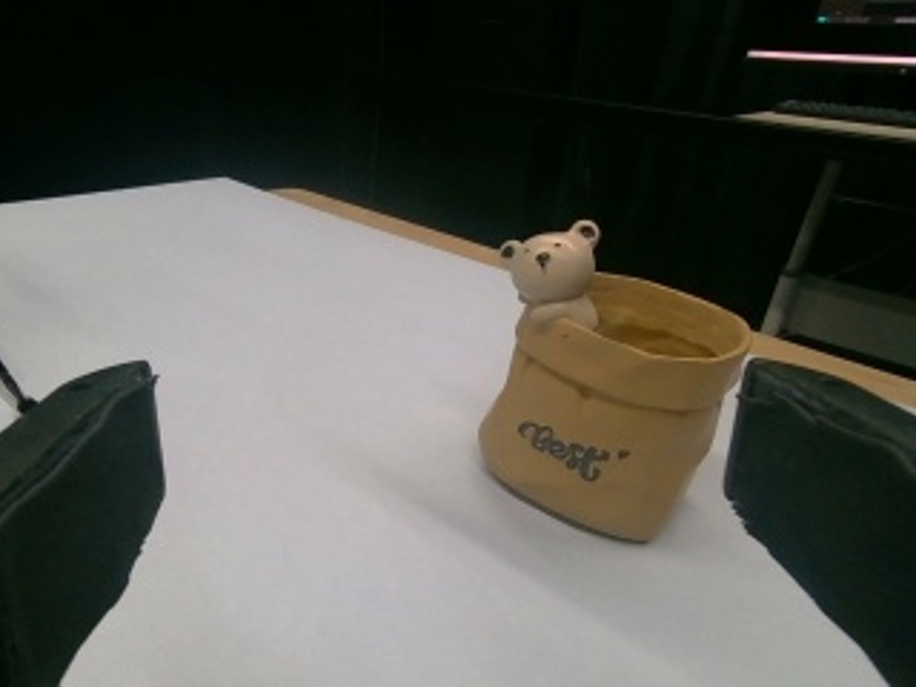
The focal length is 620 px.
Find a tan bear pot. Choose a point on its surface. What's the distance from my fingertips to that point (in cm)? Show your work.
Where the fingertips would meet: pixel (434, 379), depth ≈ 11.2 cm
Tan bear pot: pixel (602, 416), depth ≈ 21.0 cm
Ahead = object depth − fingertip depth = 21.0 − 11.2 = 9.8 cm
Right of the fingertips ≈ 6.4 cm
Down from the fingertips ≈ 1.8 cm
Straight-line distance = √(ahead² + right² + down²) = √(9.8² + 6.4² + 1.8²) = 11.8 cm
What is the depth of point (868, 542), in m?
0.066
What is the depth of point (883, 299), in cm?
143.6
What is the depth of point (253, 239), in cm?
52.8
